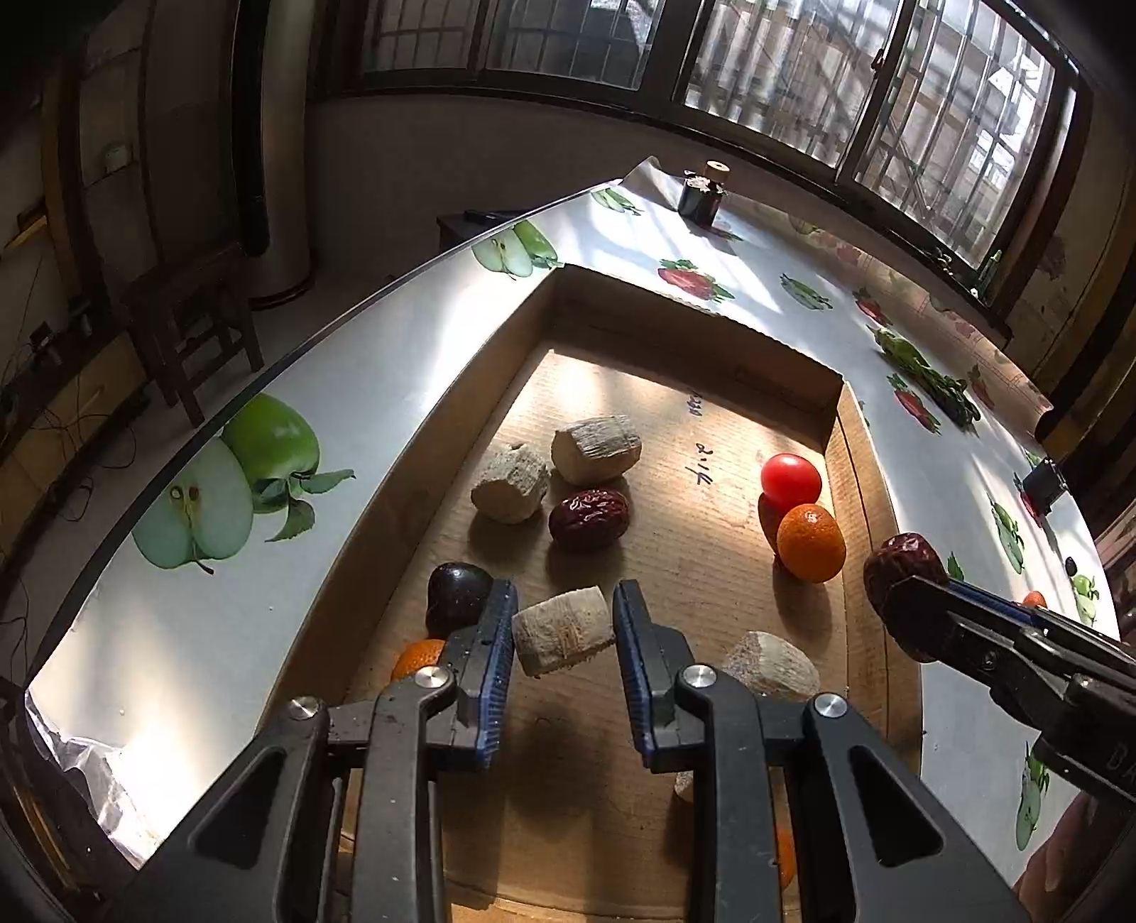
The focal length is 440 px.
the dark date near (589, 520) width: 2.2 centimetres
the dark date near (589, 520) camera depth: 15.7 centimetres
viewer distance to the pale beige chunk near (566, 629): 10.4 centimetres
distance between the pale beige chunk near (566, 629) and the red tomato near (790, 482): 14.0 centimetres
the dark date near (589, 520) overall length: 3.1 centimetres
